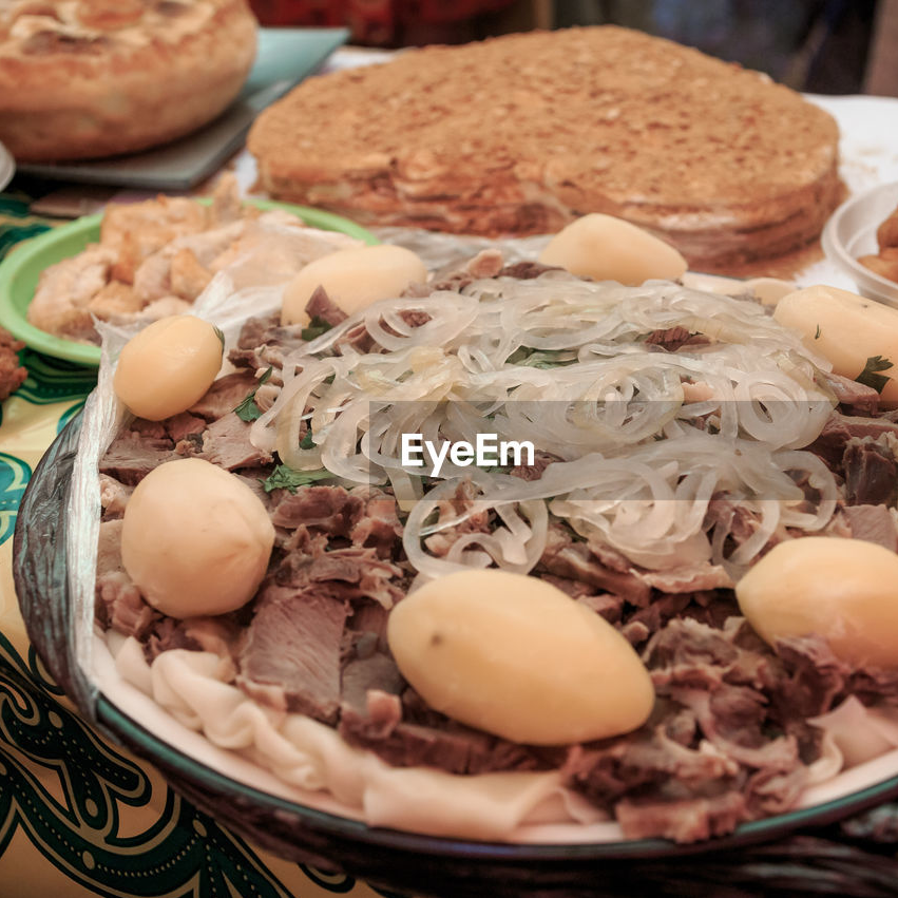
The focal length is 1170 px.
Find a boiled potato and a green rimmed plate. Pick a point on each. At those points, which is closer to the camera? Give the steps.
Boiled potato: pixel (518, 658), depth ≈ 33.8 cm
Green rimmed plate: pixel (75, 241), depth ≈ 70.6 cm
Compare the depths: 33.8 < 70.6
Closer: boiled potato
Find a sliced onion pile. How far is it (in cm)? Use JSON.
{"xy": [570, 414], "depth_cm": 42.6}
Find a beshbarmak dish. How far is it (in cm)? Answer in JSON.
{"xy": [572, 550], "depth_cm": 39.6}
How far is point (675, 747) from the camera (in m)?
0.344
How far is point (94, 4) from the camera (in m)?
0.814
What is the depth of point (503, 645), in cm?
34.0
